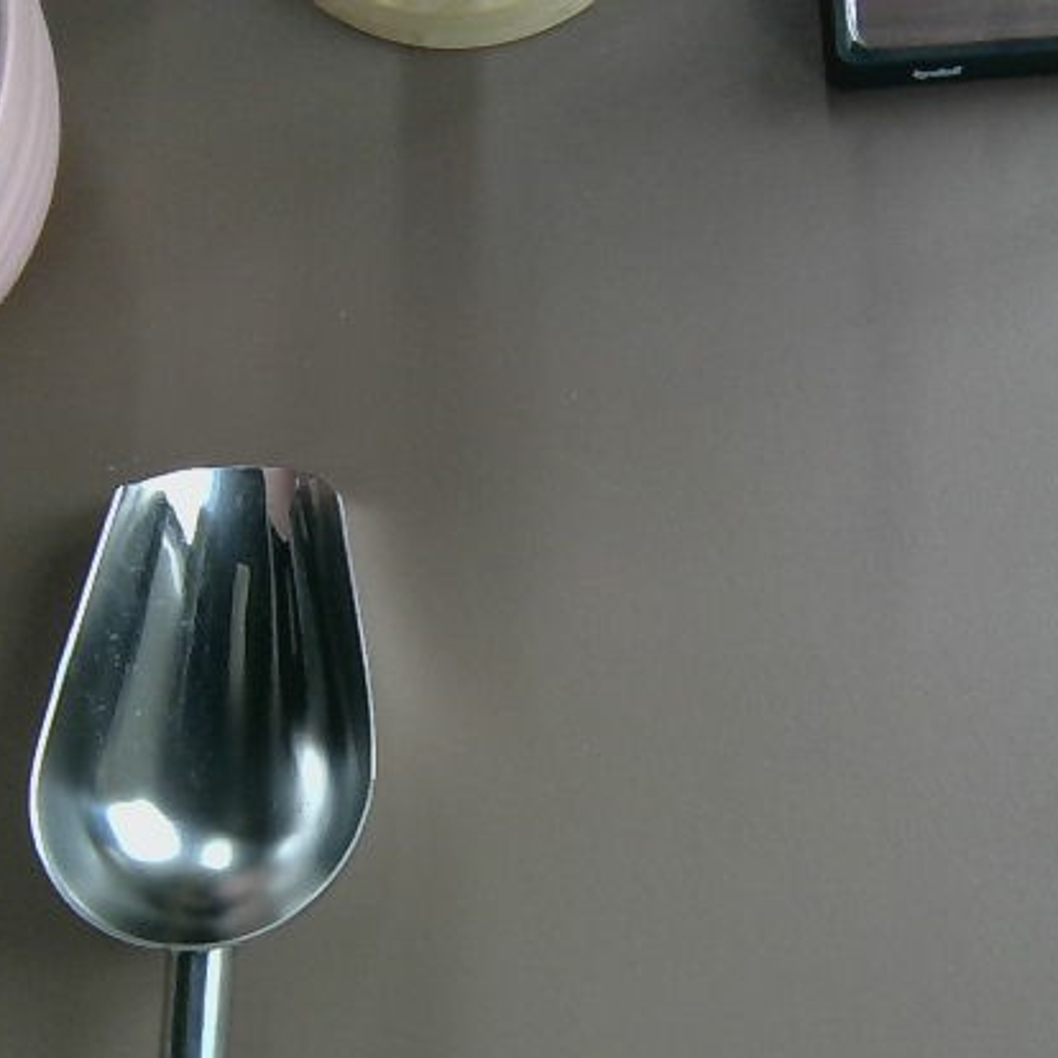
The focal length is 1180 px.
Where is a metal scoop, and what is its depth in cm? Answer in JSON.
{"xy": [203, 773], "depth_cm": 35.6}
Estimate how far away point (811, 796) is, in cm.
38.0
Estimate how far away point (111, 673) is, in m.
0.354
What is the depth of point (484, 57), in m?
0.396
